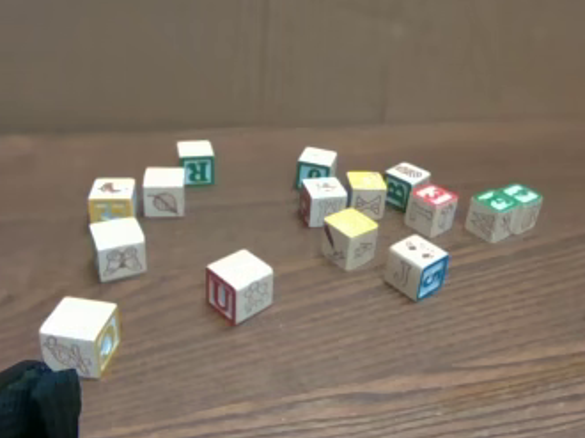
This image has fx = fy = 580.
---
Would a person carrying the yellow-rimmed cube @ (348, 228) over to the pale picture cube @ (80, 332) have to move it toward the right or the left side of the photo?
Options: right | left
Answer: left
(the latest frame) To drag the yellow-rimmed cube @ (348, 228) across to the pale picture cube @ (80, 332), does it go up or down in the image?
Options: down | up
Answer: down
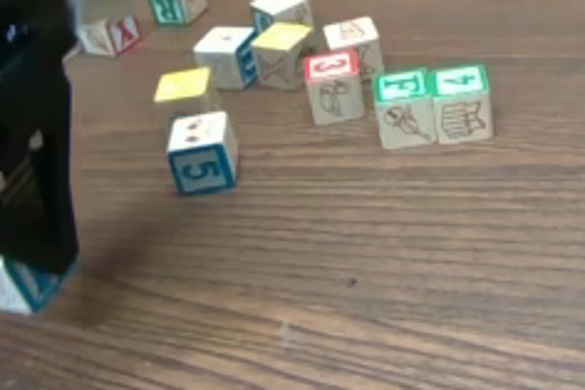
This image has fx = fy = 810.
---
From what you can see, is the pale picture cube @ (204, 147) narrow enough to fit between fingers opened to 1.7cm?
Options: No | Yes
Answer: No
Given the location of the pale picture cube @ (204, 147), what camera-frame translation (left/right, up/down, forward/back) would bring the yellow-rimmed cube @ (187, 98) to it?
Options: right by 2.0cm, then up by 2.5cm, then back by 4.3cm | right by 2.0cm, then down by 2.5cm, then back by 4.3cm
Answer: right by 2.0cm, then down by 2.5cm, then back by 4.3cm
